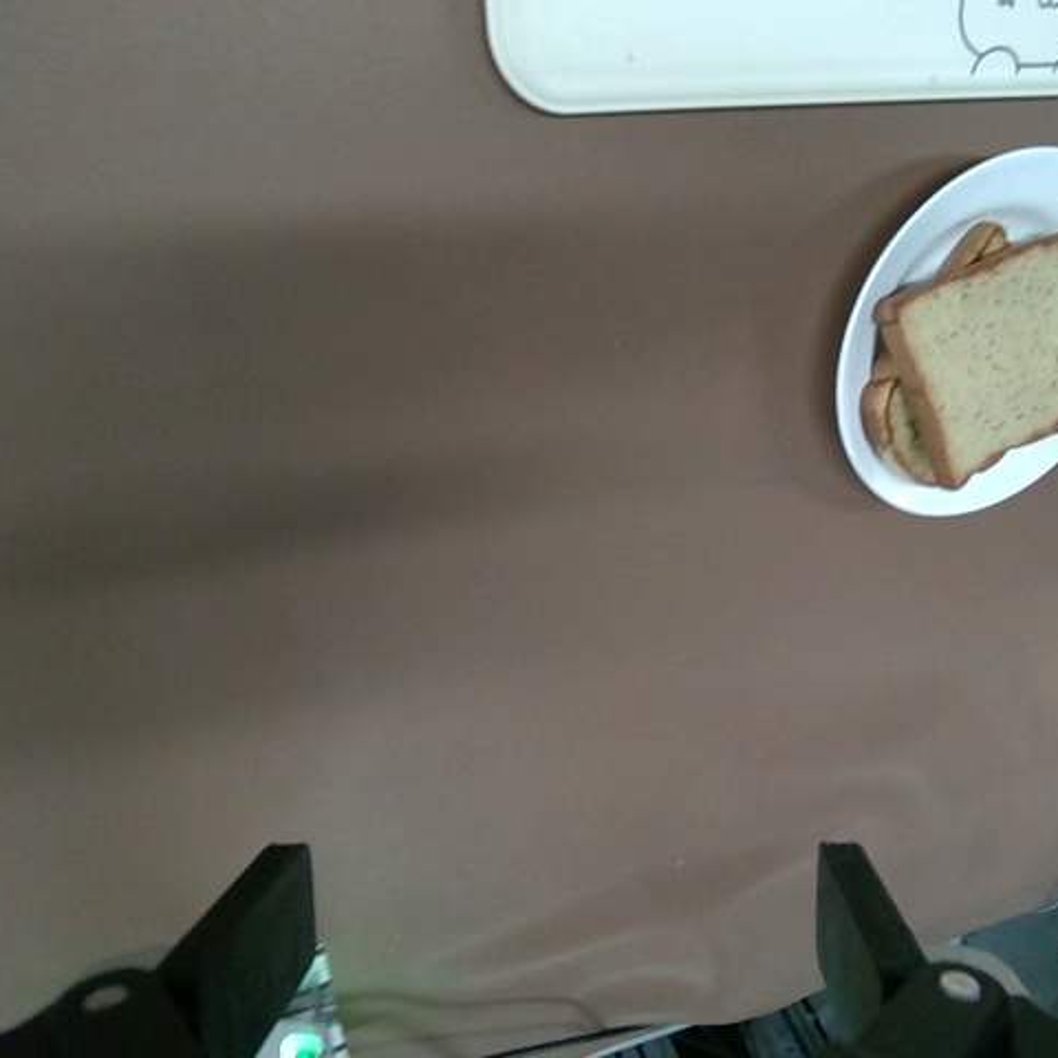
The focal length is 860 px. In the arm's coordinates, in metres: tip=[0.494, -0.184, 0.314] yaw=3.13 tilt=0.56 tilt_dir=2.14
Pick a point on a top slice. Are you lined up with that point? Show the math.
Top slice: pixel (1003, 347)
Going straight down, the gripper lands at: (387, 356)
Error right in the image ≈ 0.327 m
Error up in the image ≈ -0.024 m
Image right, in the arm's axes = (cos(yaw), sin(yaw)) = (cos(3.13), sin(3.13)) = (-1.000, 0.012)
Image up, in the arm's axes = (-sin(yaw), cos(yaw)) = (-0.012, -1.000)
Move = error right × image right + error up × image up = 0.327 × (-1.000, 0.012) + (-0.024) × (-0.012, -1.000) = (-0.327, 0.028) m
Goal = tip + move = (0.494, -0.184) + (-0.327, 0.028) = (0.167, -0.156) m
Length of the move = √((-0.327)² + 0.028²) = 0.328 m
Lined up (within 0.02 m)? 0.328 ≥ 0.02, so no
